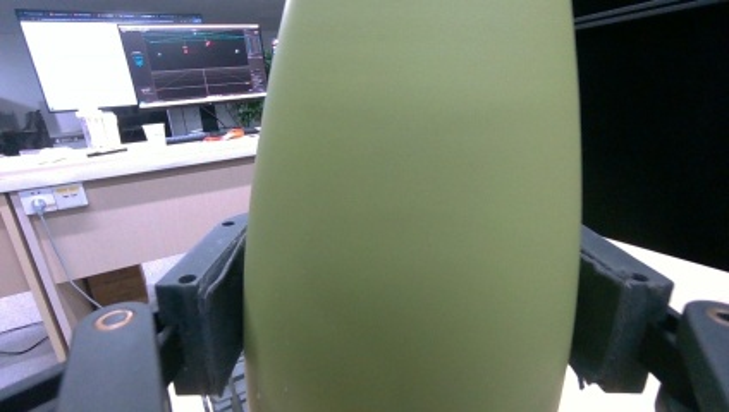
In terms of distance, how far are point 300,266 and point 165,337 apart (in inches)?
1.13

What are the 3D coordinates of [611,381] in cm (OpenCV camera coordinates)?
(4.8, 3.4, 7.2)

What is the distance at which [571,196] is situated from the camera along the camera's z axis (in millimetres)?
62

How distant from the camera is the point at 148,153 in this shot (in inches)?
54.93

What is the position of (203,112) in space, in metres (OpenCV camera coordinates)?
(-0.822, -0.482, 1.902)

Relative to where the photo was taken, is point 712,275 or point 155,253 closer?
point 712,275

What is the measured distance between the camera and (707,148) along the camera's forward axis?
95.5 cm

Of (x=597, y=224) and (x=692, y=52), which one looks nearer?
(x=692, y=52)

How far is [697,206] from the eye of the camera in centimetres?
100.5

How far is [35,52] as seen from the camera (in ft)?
10.33

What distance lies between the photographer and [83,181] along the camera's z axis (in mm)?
1278

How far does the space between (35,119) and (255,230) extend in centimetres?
487.3

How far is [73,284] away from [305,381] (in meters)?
1.63

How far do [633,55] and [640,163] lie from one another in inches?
12.44

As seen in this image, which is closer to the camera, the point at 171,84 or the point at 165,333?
the point at 165,333

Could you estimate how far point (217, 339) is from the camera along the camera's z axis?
0.238ft

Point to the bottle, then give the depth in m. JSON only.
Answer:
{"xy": [413, 213], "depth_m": 0.057}

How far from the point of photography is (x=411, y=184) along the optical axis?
5.6cm
